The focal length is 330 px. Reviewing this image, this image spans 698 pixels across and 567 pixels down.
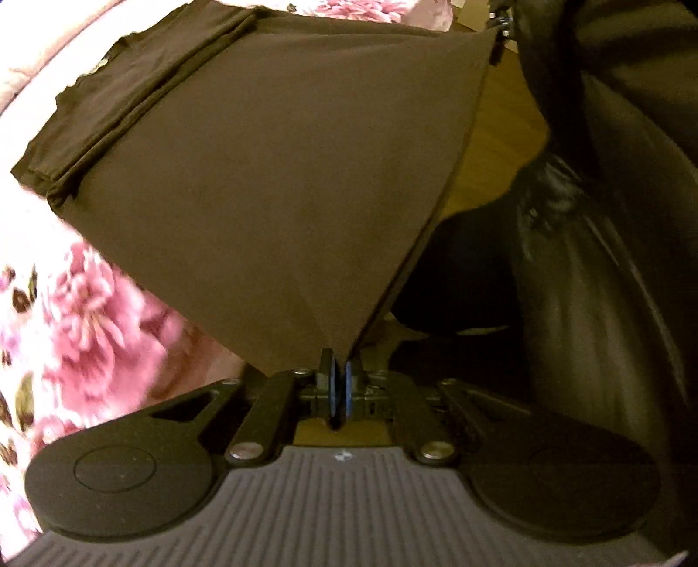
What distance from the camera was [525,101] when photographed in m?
1.251

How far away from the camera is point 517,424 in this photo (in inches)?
2.50

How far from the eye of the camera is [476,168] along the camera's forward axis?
1070 mm

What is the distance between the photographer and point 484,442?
59mm

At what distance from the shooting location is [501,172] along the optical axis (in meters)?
1.089

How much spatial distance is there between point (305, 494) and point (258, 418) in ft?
0.097

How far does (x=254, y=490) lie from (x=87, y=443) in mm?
41

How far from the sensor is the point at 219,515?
0.040 meters

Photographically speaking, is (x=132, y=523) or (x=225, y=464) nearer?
(x=132, y=523)

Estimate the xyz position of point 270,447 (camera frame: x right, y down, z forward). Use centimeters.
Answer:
(-1.6, 3.3, 6.1)

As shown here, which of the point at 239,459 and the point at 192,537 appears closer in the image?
the point at 192,537

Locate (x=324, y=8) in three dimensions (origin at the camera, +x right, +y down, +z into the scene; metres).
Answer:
(-0.044, -0.509, 0.435)

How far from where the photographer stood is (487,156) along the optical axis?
3.591 feet

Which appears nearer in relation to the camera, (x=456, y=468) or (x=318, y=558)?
(x=318, y=558)

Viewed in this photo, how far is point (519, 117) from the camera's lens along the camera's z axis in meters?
1.206

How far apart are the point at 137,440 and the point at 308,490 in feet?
0.127

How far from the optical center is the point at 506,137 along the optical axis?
1.148 m

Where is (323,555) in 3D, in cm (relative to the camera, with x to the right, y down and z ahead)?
(-0.4, 3.8, 3.5)

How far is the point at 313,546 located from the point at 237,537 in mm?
12
